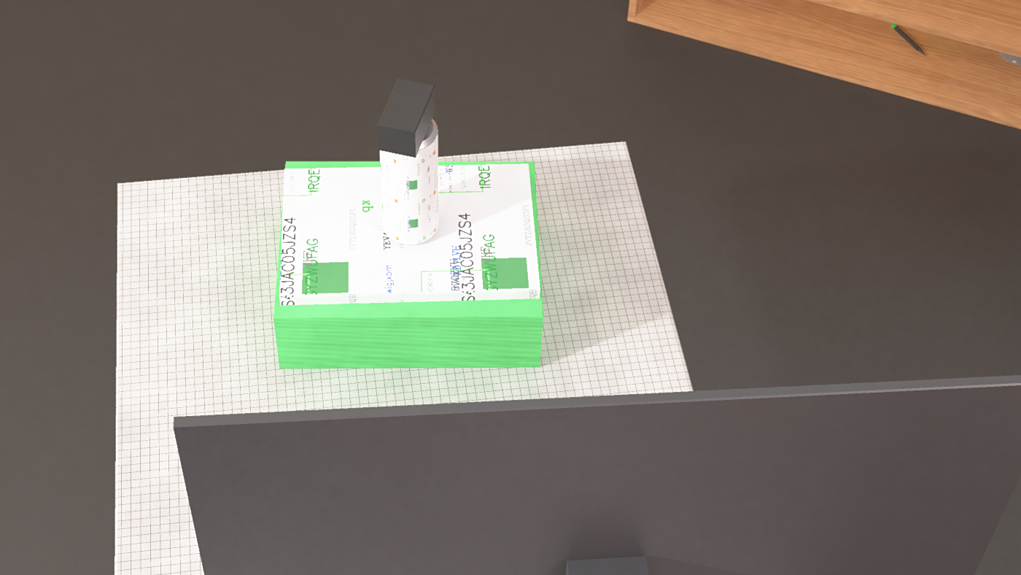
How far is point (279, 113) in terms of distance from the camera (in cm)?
286.6

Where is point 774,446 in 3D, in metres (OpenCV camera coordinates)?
(0.170, 0.102, 1.069)

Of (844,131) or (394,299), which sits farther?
(844,131)

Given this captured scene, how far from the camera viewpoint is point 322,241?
5.220ft

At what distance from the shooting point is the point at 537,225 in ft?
5.348

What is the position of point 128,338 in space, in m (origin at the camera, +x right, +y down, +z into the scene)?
(-0.372, 0.049, 1.623)

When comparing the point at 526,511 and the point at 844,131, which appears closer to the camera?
the point at 526,511

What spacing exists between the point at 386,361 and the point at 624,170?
36.8 cm

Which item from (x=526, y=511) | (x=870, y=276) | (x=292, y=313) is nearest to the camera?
(x=526, y=511)

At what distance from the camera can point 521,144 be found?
111.61 inches

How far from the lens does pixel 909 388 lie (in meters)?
1.034

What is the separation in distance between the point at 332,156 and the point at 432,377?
1.258 m

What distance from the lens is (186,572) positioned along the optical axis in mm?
1456

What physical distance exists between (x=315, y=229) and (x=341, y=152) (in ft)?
4.015

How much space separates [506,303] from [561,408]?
55.1cm

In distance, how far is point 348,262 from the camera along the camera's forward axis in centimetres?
157.5

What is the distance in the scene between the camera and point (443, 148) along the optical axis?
282.2 centimetres
